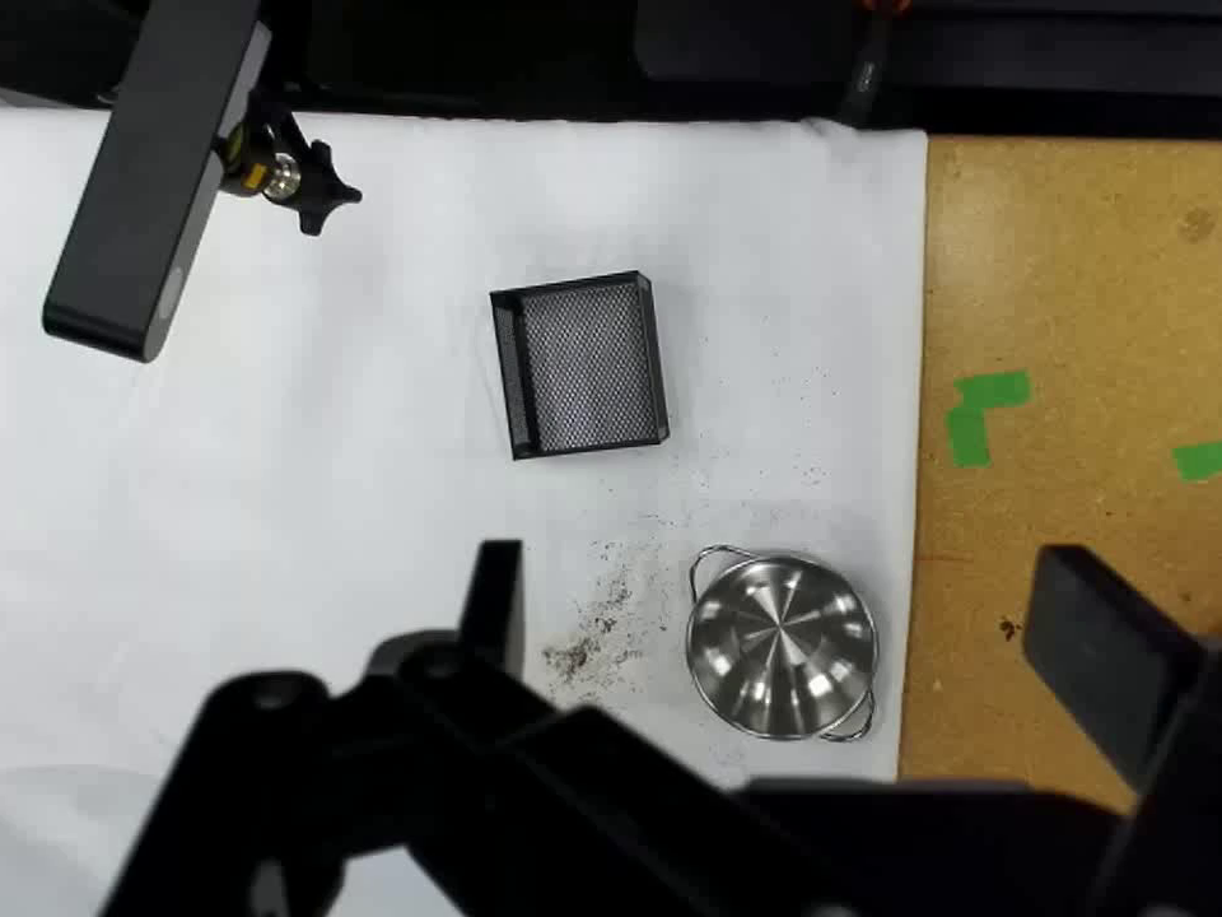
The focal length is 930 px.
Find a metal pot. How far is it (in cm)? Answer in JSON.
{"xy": [780, 648], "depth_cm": 62.5}
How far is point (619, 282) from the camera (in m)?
0.611
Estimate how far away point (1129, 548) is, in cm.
61.0
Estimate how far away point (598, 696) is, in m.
0.678
